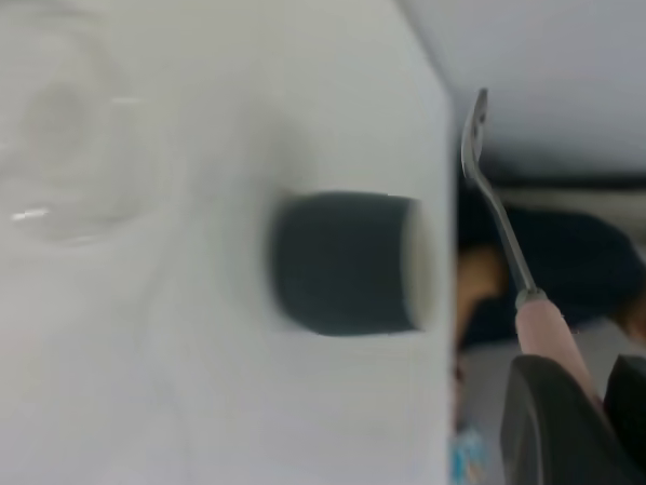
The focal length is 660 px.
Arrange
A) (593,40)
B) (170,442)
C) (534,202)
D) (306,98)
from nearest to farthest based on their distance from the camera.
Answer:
(170,442) < (306,98) < (593,40) < (534,202)

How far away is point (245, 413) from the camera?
37.1cm

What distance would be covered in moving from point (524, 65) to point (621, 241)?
44.9cm

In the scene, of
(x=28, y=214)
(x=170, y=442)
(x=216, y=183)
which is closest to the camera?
(x=28, y=214)

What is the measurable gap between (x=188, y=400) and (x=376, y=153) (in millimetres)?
341

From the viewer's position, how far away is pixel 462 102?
999 mm

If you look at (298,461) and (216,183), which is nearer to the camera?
(216,183)

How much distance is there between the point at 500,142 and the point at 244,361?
905 millimetres

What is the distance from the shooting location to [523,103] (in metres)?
1.004

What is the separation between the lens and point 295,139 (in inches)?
17.34

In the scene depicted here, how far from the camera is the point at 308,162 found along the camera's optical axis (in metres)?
0.458

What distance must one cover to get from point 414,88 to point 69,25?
0.521m

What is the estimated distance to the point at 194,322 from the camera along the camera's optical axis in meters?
0.326

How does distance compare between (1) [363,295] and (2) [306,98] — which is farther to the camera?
(2) [306,98]

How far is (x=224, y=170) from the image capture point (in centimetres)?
35.5

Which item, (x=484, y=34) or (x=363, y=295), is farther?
(x=484, y=34)

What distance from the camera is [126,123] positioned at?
11.14 inches

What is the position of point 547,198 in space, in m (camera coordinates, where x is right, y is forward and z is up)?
(0.452, 1.343, 0.089)

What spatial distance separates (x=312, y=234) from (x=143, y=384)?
0.151 metres

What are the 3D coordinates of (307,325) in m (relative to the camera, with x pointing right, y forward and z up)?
(-0.010, 0.427, -0.054)

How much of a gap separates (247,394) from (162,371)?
0.083 m

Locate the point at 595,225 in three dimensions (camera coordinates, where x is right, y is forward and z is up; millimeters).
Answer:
(488, 1192, 31)

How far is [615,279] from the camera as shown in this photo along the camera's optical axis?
115.1 centimetres
